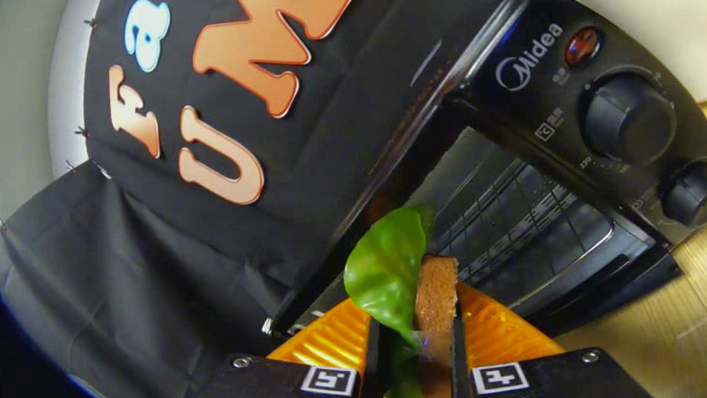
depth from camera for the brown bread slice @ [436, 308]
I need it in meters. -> 0.108
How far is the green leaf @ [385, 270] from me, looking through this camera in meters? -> 0.113
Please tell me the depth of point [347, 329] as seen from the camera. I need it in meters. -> 0.108
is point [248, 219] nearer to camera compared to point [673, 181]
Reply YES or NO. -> NO
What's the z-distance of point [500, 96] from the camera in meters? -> 0.088
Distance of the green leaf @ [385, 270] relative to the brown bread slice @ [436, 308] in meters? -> 0.025
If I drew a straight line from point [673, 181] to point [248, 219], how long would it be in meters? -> 0.948
